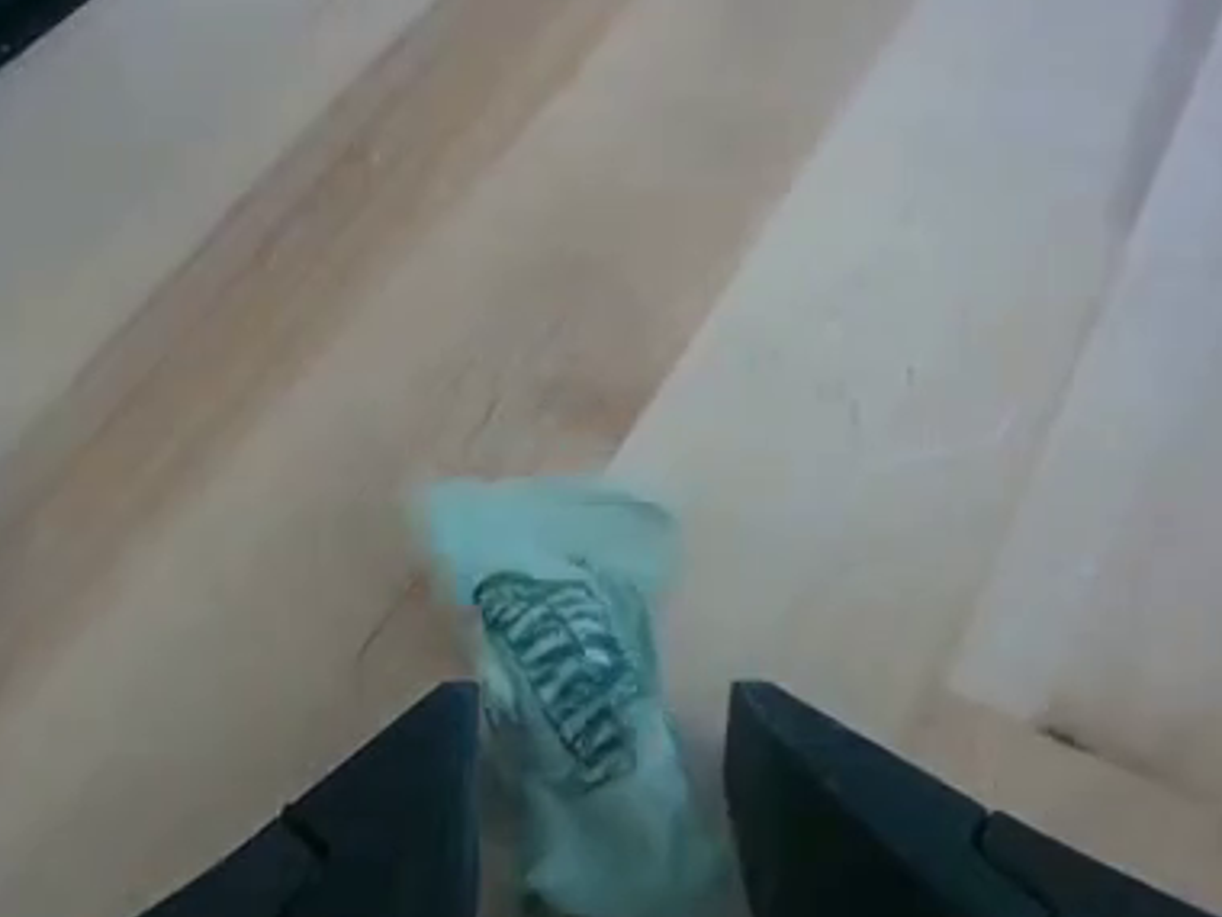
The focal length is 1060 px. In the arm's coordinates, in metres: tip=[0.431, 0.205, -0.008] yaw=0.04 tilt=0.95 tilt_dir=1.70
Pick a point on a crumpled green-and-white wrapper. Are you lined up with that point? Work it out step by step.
Crumpled green-and-white wrapper: at (583, 712)
Where the gripper would land if lowered straight down: (628, 740)
Error right in the image ≈ -0.004 m
Error up in the image ≈ 0.001 m
Image right, in the arm's axes = (cos(yaw), sin(yaw)) = (cos(0.04), sin(0.04)) = (0.999, 0.040)
Image up, in the arm's axes = (-sin(yaw), cos(yaw)) = (-0.040, 0.999)
Move = error right × image right + error up × image up = -0.004 × (0.999, 0.040) + 0.001 × (-0.040, 0.999) = (-0.004, 0.001) m
Target = tip + move = (0.431, 0.205) + (-0.004, 0.001) = (0.427, 0.206) m
Distance to move = √((-0.004)² + 0.001²) = 0.004 m
Lined up (within 0.02 m)? 0.004 < 0.02, so yes
